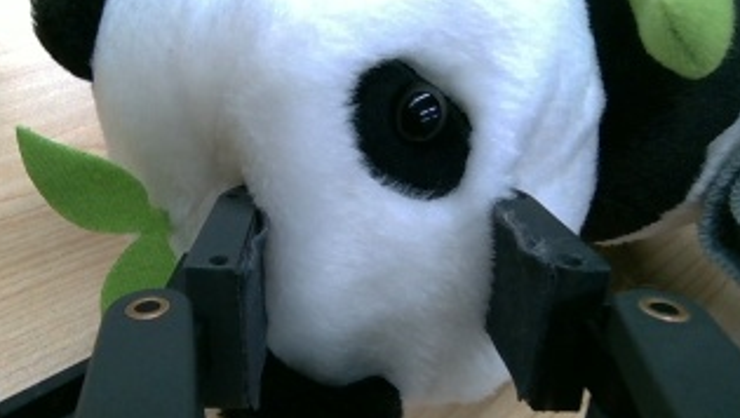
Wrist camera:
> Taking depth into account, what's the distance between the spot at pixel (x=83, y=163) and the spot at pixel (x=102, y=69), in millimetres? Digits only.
22
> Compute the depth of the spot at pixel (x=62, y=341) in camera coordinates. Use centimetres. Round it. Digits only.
13
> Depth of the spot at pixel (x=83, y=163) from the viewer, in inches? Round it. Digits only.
4
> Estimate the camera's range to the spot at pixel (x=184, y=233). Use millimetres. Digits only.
117
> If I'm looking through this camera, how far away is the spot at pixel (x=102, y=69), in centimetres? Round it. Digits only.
11
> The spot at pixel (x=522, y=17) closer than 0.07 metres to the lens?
no
